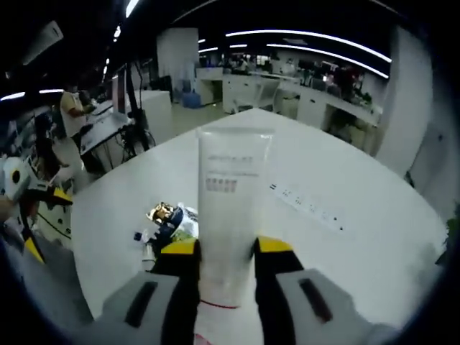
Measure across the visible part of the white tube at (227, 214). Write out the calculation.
Real span ~ 4.1 cm
Edges: (199, 210), (256, 219)
Span in the image = sqrt((256 - 199)**2 + (219 - 210)**2) = 58 px
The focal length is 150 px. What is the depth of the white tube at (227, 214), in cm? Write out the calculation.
Depth = focal length * real span / span in the image = 150 * 4.1 / 58 = 10.6 cm
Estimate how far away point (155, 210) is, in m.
0.345
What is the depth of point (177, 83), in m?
3.574
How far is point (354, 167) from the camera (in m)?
0.470
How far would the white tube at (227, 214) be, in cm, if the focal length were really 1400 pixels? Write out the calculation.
Depth = focal length * real span / span in the image = 1400 * 4.1 / 58 = 99.0 cm
